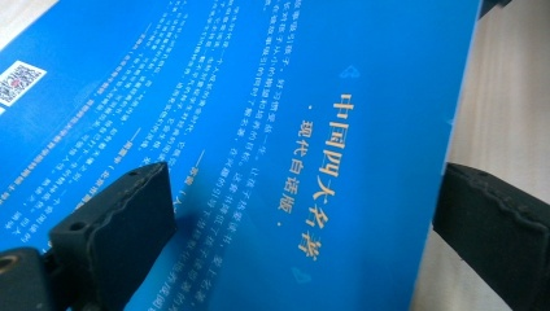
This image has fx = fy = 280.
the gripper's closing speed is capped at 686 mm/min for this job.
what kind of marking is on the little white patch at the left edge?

a black and white qr code

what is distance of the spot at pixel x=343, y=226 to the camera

6.9 cm

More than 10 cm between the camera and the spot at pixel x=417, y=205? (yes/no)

no

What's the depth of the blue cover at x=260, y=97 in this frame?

9.3 cm

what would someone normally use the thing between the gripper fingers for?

it looks like a book or book set, so it's normally used for reading.

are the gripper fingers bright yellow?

no, the gripper fingers are black.

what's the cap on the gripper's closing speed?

it's capped at 686 mm/min.

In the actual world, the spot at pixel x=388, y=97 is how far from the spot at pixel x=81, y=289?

8.1 cm

